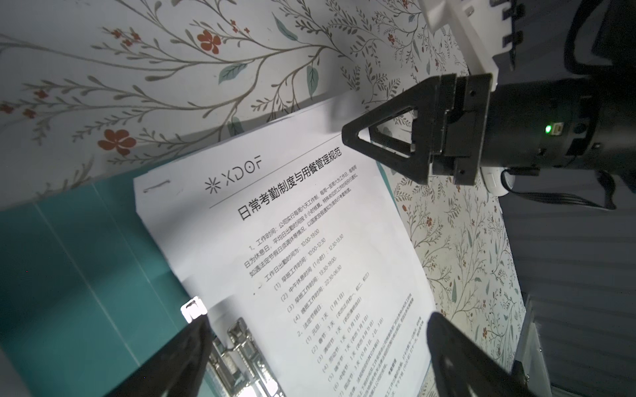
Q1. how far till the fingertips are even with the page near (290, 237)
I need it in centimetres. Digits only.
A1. 8.4

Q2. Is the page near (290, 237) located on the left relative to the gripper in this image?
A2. Yes

